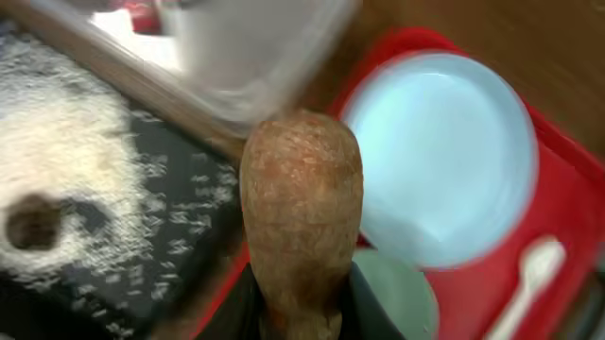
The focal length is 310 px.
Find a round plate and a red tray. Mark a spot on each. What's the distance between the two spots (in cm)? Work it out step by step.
Round plate: at (436, 117), depth ≈ 28.8 cm
Red tray: at (474, 288), depth ≈ 30.3 cm
Difference across the image ≈ 17.4 cm
Depth difference = 30.3 − 28.8 = 1.5 cm
Straight-line distance = √(difference across the image² + depth difference²) = √(17.4² + 1.5²) = 17.5 cm
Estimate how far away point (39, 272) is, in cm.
23.9
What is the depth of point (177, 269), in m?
0.257
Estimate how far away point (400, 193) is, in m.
0.285
